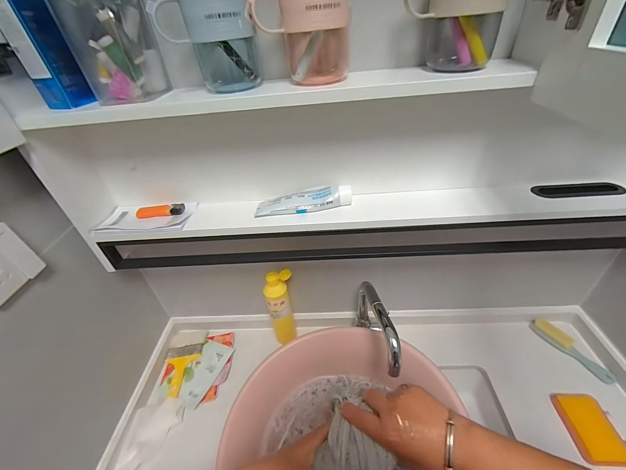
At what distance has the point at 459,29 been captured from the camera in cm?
34.0

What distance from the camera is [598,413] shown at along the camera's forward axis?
1.743 feet

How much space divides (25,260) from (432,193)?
2.181 feet

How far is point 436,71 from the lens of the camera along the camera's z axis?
380mm

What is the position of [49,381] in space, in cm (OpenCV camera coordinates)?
(-45.4, 25.2, 49.6)

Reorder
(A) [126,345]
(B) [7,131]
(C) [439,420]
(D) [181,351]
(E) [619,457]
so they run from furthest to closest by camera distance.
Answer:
(D) [181,351] → (A) [126,345] → (E) [619,457] → (B) [7,131] → (C) [439,420]

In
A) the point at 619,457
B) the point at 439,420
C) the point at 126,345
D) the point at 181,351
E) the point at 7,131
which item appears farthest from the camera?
the point at 181,351

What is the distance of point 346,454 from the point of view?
1.065 feet

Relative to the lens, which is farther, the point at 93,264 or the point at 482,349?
the point at 482,349

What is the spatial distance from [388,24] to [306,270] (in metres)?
0.646

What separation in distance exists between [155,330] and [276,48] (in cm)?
69.8

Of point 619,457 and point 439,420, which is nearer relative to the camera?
point 439,420

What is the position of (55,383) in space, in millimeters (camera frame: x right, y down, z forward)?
(-453, 261, 506)

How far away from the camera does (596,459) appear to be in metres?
0.494

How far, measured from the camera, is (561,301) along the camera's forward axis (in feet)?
2.357

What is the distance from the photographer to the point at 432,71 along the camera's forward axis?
0.385 m

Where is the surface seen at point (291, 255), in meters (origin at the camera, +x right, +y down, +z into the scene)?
(-0.053, 0.050, 0.701)

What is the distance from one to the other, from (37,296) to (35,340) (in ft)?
0.238

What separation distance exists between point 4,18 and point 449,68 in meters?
0.531

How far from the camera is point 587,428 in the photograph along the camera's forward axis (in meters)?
0.523

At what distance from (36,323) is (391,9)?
0.701 meters

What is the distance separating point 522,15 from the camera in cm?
37.6
